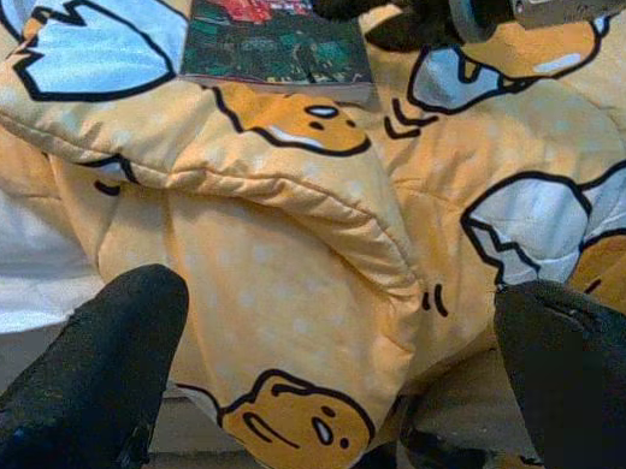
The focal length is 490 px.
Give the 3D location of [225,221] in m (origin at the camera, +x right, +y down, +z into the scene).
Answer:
(-0.055, -0.007, 0.311)

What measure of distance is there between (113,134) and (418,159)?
22.2 cm

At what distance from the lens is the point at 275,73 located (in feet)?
1.22

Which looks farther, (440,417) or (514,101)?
(440,417)

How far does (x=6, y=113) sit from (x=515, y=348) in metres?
0.27

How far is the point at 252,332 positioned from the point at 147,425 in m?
0.26

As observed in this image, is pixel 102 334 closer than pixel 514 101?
Yes

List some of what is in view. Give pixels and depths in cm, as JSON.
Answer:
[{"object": "book", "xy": [271, 22], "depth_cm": 41.4}]

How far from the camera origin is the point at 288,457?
0.41 meters

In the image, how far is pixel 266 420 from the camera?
380mm

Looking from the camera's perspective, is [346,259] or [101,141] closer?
[101,141]

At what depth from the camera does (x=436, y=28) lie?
341 millimetres

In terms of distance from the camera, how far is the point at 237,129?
0.31 metres

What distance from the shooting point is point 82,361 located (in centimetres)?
6.3

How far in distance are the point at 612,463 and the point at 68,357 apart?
7.8 centimetres

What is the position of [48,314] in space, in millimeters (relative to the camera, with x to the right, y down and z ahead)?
(-202, 62, 368)

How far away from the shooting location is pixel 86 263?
351mm

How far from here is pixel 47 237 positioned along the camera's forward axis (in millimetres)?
343
